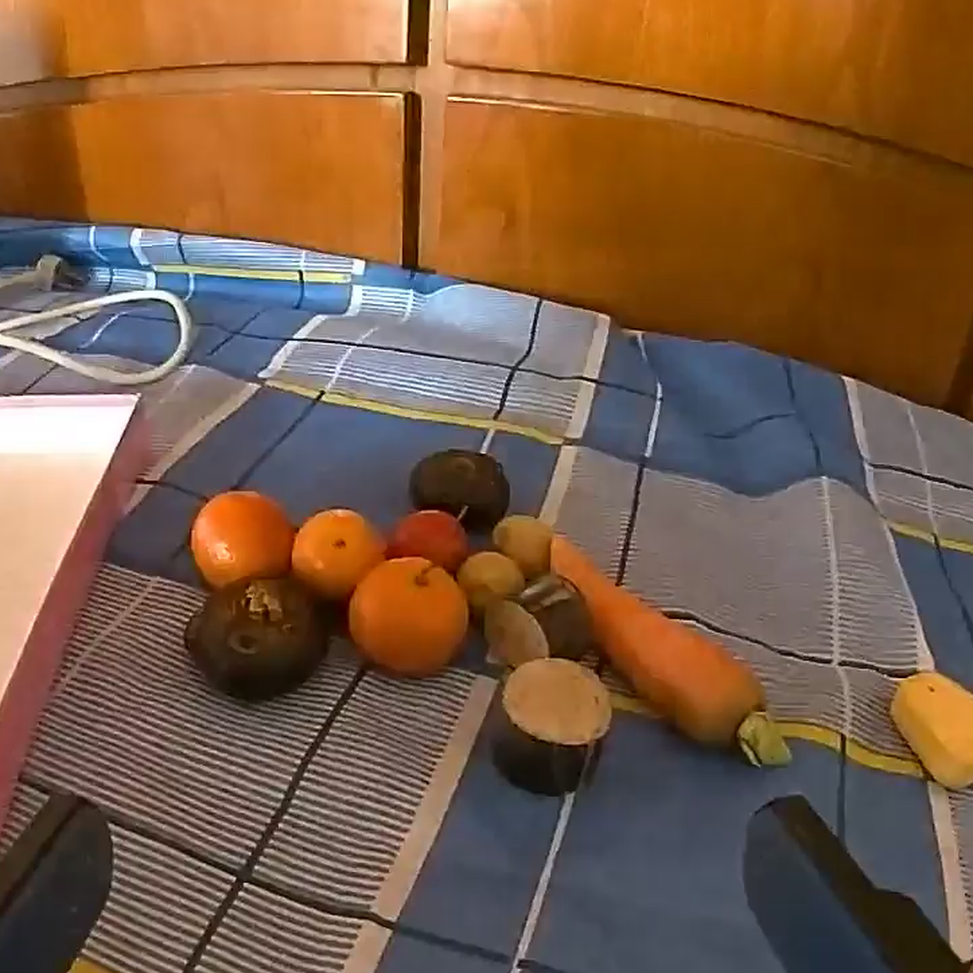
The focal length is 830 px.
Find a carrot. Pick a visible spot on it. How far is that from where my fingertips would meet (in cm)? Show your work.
Where the fingertips would meet: pixel (433, 790), depth ≈ 12.9 cm
Carrot: pixel (670, 665), depth ≈ 26.1 cm
Forward = object depth - fingertip depth = 26.1 - 12.9 = 13.2 cm
Right of the fingertips ≈ 7.9 cm
Down from the fingertips ≈ -0.3 cm
Straight-line distance = √(forward² + right² + down²) = √(13.2² + 7.9² + (-0.3)²) = 15.4 cm
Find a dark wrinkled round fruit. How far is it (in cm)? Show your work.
Pixel: (259, 634)
Opposite edges: (196, 661), (322, 614)
Size in pixels = √((322 - 196)² + (661 - 614)²) = 134 px
Physical size ≈ 4.5 cm
Distance = focal length × physical size / size in pixels = 830 × 4.5 / 134 = 27.9 cm
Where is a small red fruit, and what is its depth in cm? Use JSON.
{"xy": [431, 537], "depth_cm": 30.0}
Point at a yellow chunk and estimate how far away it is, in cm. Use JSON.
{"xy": [954, 731], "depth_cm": 24.5}
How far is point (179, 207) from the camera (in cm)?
56.7
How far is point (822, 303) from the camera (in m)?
0.482
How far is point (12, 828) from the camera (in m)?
0.214
